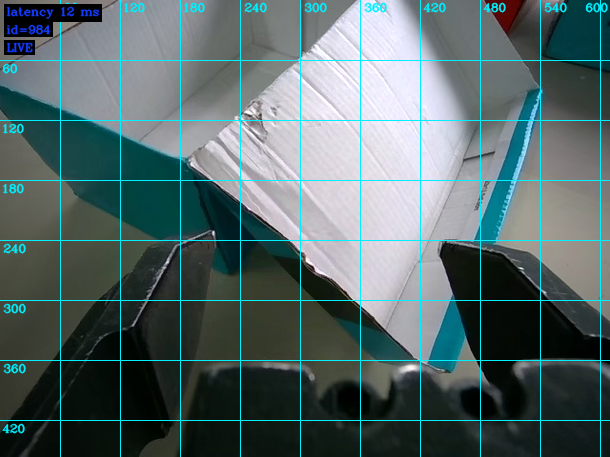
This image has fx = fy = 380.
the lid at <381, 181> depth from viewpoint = 20.9 centimetres
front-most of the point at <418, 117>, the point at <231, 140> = the point at <231, 140>
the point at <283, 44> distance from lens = 34.1 centimetres
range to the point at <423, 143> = 24.1 centimetres
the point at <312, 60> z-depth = 19.2 centimetres
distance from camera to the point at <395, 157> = 21.9 centimetres
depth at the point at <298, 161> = 17.5 centimetres
